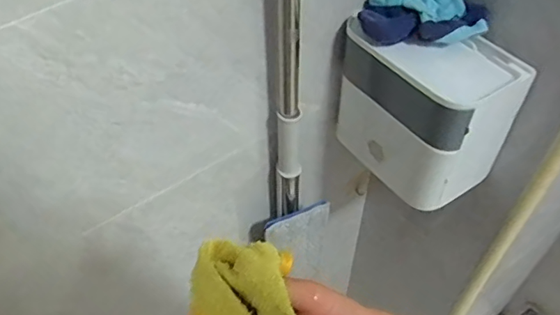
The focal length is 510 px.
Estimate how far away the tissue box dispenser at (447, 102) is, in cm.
69.0
